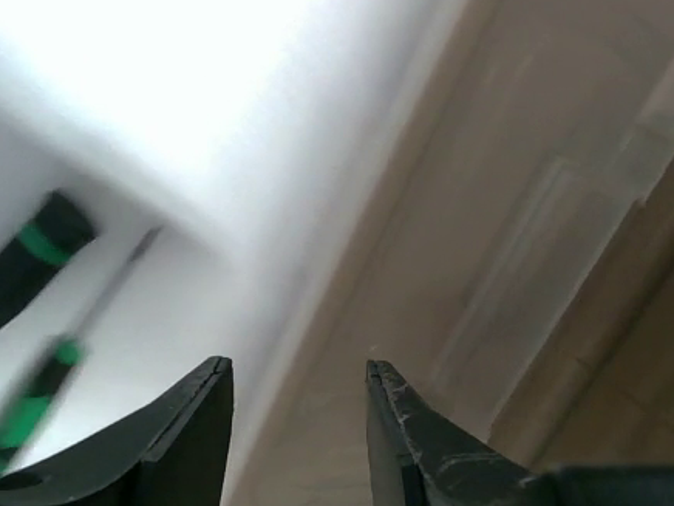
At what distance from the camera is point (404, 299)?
27.6 centimetres

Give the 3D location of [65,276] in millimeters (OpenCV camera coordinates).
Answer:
(-88, 8, 194)

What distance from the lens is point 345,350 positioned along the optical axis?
0.898 feet

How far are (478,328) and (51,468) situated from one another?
0.839ft

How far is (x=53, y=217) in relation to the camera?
0.569 ft

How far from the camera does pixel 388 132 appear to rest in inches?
9.03

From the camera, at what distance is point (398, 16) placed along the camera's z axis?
0.688 ft

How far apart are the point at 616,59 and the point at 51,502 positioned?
270 mm

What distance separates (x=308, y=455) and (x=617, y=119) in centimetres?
21.3

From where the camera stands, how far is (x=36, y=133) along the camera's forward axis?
0.172m

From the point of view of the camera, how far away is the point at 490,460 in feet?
0.271

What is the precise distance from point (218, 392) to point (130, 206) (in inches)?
3.58

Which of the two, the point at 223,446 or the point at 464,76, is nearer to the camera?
the point at 223,446

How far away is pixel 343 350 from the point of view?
0.896ft

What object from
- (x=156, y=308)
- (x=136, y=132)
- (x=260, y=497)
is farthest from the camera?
(x=260, y=497)

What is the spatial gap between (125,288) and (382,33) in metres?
0.123

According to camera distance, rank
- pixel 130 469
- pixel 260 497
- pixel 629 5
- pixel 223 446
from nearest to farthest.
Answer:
pixel 130 469 → pixel 223 446 → pixel 629 5 → pixel 260 497

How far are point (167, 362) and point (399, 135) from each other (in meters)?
0.123

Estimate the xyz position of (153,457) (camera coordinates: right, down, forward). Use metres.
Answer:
(-0.026, 0.029, 0.083)

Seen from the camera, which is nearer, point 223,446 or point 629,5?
point 223,446

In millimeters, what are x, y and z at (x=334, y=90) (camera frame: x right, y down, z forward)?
(-1, -55, 211)

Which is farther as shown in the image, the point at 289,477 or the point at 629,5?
the point at 289,477

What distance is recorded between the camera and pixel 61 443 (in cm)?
22.3
